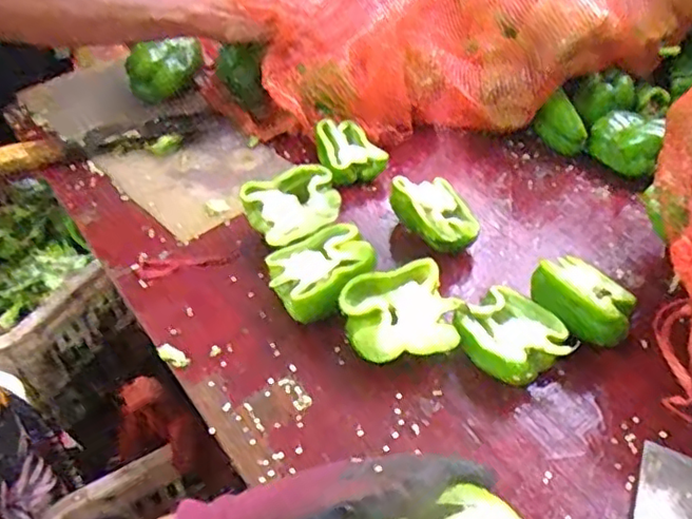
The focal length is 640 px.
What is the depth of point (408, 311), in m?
0.557
